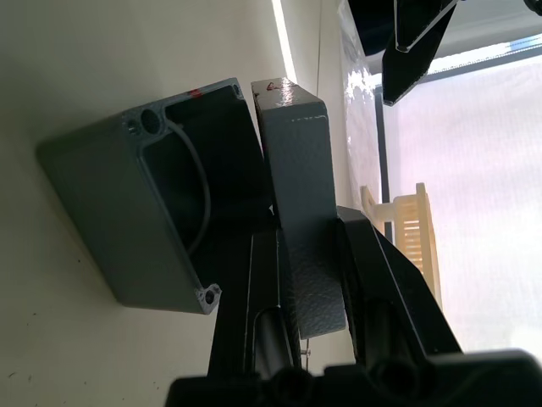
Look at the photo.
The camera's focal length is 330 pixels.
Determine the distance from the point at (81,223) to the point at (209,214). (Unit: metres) 0.049 m.
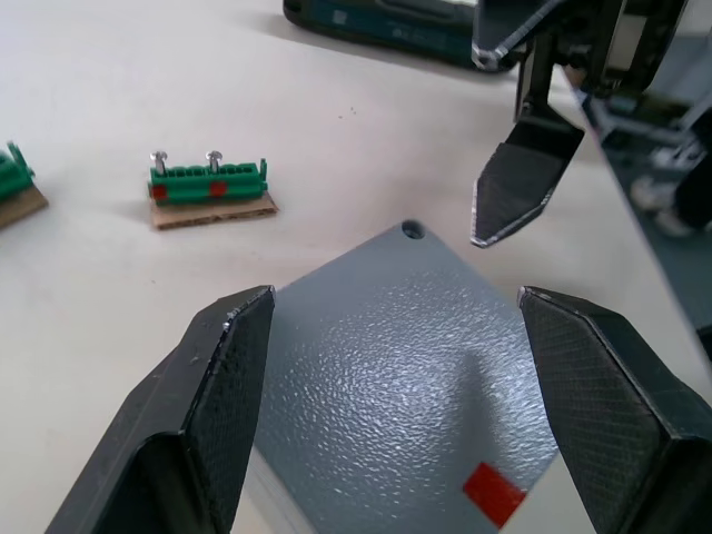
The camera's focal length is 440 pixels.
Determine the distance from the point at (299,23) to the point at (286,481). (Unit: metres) 0.298 m.
